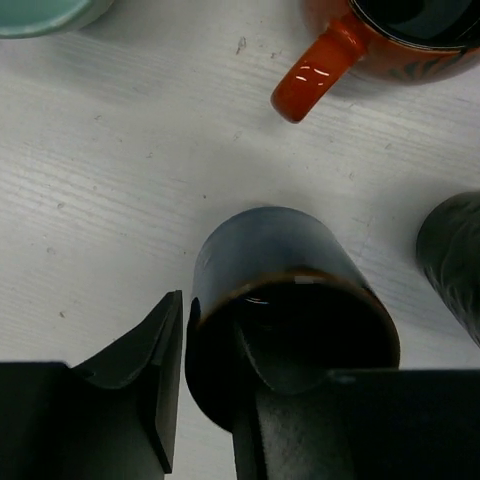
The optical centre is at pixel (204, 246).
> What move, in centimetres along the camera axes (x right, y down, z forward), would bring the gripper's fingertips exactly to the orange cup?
(6.4, -7.5, -3.9)
